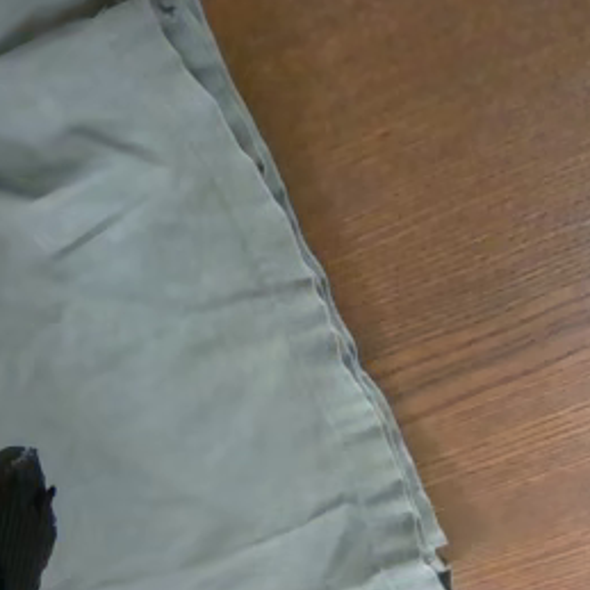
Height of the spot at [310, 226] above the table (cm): 0.0
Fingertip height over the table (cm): 17.5
